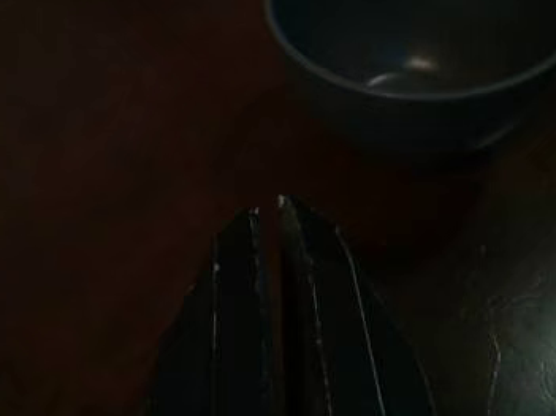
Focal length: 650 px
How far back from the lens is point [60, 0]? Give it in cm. 27.0
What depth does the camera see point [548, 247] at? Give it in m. 0.180
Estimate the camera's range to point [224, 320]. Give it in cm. 7.9
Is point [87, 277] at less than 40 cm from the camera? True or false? true
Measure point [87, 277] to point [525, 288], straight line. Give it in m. 0.121
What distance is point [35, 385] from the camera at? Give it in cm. 17.3
